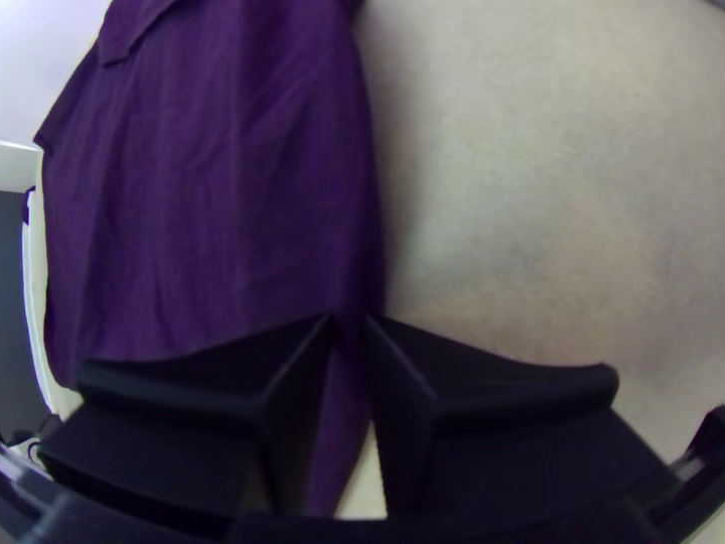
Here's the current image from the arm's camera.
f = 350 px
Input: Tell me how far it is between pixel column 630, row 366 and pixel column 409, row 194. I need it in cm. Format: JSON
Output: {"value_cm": 9.2}
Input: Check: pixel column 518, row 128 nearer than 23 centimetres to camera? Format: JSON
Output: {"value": true}
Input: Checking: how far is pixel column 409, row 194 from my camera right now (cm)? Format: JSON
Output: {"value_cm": 11.0}
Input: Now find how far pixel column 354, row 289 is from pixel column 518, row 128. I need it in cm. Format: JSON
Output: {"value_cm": 7.3}
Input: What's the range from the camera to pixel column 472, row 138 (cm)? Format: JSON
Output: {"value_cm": 9.9}
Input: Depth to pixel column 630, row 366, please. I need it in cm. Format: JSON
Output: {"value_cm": 7.9}
